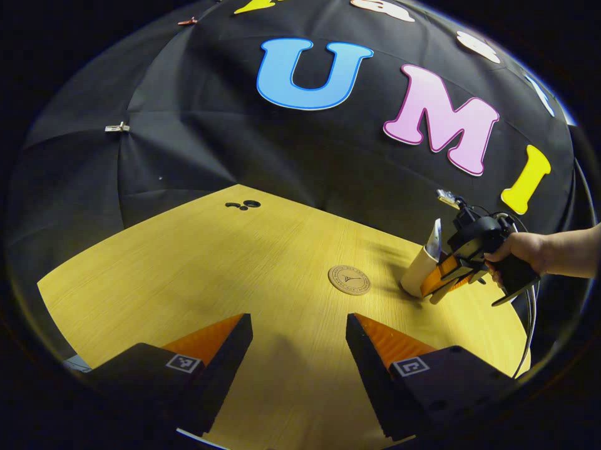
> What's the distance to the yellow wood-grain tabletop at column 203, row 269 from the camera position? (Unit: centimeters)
Roughly 29.5 cm.
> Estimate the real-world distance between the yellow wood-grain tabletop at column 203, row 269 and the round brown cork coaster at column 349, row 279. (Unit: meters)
Roughly 0.265 m in a straight line.
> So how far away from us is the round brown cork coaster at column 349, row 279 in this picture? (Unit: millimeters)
About 363 mm.
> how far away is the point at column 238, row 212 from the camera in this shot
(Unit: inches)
Roughly 20.4 in from the viewpoint.
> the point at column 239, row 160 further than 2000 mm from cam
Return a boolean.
false
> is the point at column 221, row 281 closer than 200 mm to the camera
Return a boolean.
false
